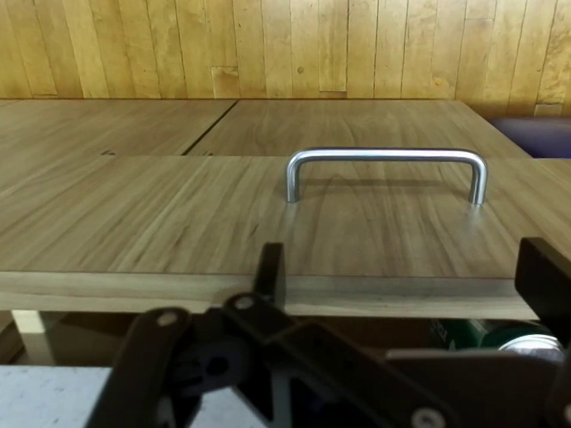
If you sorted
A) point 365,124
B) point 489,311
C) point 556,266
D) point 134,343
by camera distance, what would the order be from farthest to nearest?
1. point 365,124
2. point 489,311
3. point 556,266
4. point 134,343

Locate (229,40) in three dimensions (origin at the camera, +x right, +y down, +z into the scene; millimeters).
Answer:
(-111, -352, 896)

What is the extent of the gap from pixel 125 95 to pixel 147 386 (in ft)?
3.242

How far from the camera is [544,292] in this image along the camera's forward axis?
0.446 ft

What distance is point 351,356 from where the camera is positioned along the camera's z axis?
0.289 ft

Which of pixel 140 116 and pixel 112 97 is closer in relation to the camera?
pixel 140 116

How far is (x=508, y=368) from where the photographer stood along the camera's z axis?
0.090 m

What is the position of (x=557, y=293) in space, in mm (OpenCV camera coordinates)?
(84, 25, 128)

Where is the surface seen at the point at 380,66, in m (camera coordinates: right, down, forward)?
(0.195, -0.303, 0.881)

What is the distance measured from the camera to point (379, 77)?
891mm

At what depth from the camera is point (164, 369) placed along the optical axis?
94mm

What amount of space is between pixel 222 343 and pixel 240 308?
0.034 ft

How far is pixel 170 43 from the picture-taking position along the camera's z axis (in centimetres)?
91.4

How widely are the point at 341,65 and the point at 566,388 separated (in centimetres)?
88.6

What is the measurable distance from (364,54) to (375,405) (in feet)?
2.919

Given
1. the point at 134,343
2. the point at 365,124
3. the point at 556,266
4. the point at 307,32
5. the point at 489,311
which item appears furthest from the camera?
the point at 307,32

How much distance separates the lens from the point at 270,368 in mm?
99

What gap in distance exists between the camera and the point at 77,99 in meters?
0.995

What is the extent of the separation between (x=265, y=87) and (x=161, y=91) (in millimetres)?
227

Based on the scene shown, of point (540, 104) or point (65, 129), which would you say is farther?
point (540, 104)

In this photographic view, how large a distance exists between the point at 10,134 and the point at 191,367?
678mm

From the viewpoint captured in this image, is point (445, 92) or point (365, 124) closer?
point (365, 124)

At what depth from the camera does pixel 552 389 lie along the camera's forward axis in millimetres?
74
